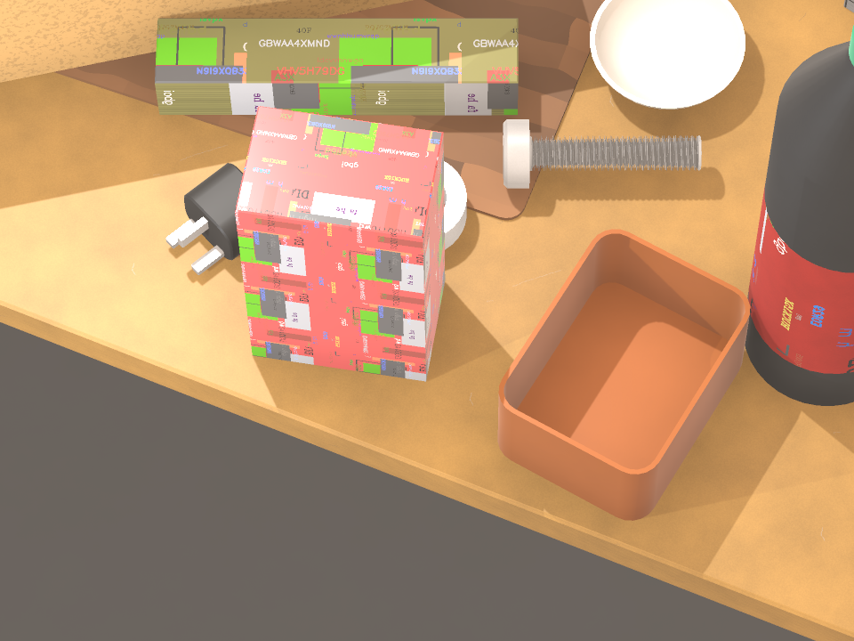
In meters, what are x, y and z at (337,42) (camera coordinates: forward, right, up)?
(1.975, -0.050, 0.154)

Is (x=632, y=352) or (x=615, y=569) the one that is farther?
(x=615, y=569)

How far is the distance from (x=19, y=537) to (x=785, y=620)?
113.4cm

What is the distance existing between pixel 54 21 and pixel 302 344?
0.764ft

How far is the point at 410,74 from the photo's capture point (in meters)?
1.965

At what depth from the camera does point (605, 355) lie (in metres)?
1.927

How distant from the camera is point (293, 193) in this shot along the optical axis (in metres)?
1.788

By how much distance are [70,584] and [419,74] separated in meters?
1.005

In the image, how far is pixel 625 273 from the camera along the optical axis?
193.3 centimetres

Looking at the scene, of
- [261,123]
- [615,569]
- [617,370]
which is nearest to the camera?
[261,123]

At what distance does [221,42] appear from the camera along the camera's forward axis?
6.482 ft

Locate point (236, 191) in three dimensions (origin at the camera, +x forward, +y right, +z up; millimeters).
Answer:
(1940, -104, 70)

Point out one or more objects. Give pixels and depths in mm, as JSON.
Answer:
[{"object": "bolt", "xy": [590, 153], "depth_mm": 1955}, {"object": "bowl", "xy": [667, 49], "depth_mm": 2012}]

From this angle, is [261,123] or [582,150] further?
[582,150]

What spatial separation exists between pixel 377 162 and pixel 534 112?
221mm

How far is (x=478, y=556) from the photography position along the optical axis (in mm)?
2872

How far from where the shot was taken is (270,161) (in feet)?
5.895

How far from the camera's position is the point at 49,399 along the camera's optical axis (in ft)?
9.642
